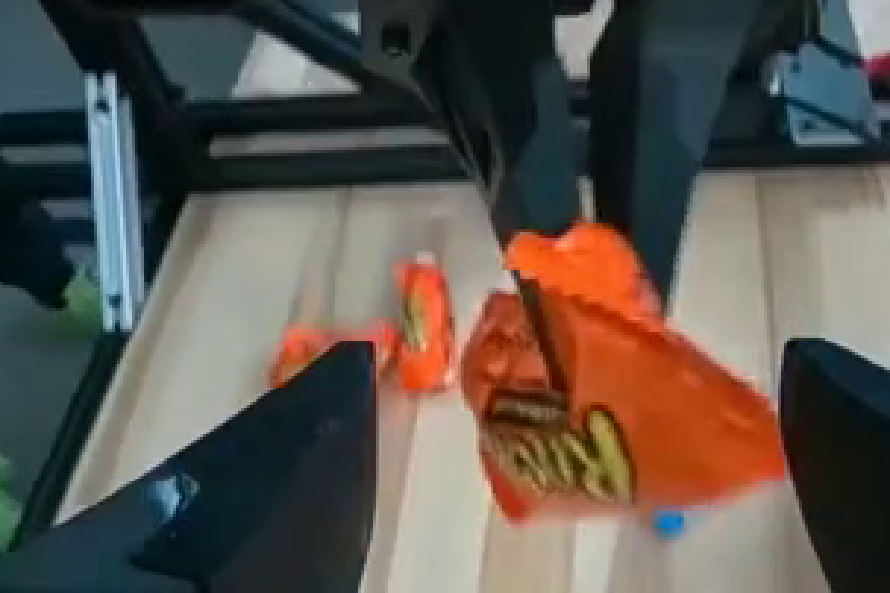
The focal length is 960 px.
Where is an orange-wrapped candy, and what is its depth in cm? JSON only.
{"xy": [653, 438], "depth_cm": 13.6}
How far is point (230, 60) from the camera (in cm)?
72.3
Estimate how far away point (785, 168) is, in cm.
57.8
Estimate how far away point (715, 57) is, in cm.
15.0
